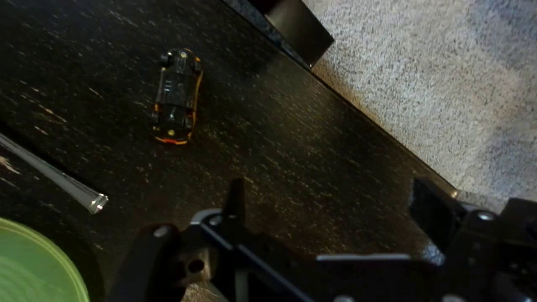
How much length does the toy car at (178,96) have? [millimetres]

~75 mm.

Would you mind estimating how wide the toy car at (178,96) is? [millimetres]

~30 mm.

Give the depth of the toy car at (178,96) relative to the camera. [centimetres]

~23.5 cm.

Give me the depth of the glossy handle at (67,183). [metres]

~0.241 m.

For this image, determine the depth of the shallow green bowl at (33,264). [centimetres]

~24.0 cm.

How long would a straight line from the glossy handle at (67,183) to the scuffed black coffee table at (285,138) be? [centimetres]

~17.9 cm.

